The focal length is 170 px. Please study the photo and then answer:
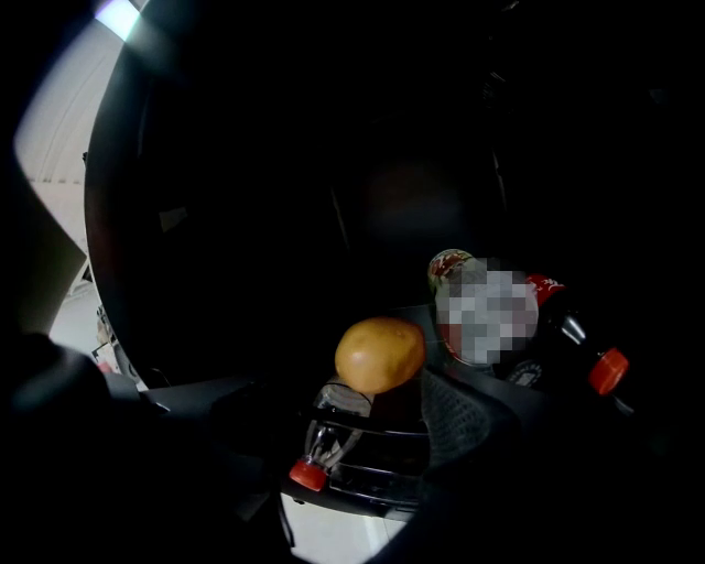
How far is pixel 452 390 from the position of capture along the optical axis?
0.061 meters

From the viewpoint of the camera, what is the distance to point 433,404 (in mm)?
70
